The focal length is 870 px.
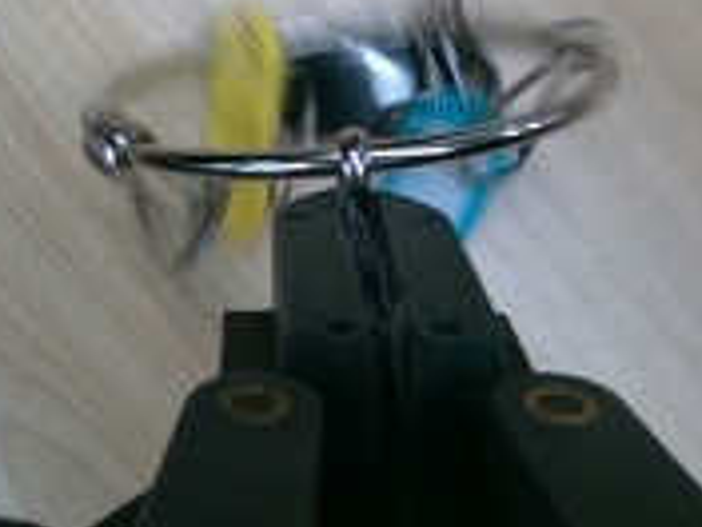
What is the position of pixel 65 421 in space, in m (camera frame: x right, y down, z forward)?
(-0.061, 0.033, 0.182)

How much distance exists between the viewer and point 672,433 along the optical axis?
0.20 meters

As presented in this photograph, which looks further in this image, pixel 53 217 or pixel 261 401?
pixel 53 217

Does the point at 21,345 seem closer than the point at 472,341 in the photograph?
No

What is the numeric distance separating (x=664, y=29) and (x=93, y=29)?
123mm

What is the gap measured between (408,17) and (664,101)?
0.190 feet

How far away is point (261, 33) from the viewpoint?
18.2 centimetres

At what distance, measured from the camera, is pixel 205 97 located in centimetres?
18.2

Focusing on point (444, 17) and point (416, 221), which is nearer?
point (416, 221)

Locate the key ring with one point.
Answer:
[341,137]

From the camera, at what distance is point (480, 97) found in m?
0.19

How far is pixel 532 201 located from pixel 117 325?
9.2cm

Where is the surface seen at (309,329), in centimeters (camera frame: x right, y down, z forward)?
(-0.4, 0.6, 8.0)

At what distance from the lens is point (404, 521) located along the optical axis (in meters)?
0.08

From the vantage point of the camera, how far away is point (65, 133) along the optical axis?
0.18 m

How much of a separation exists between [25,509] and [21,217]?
0.203ft

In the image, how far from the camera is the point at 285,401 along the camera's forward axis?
73 mm

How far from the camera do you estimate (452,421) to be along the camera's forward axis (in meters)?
0.08
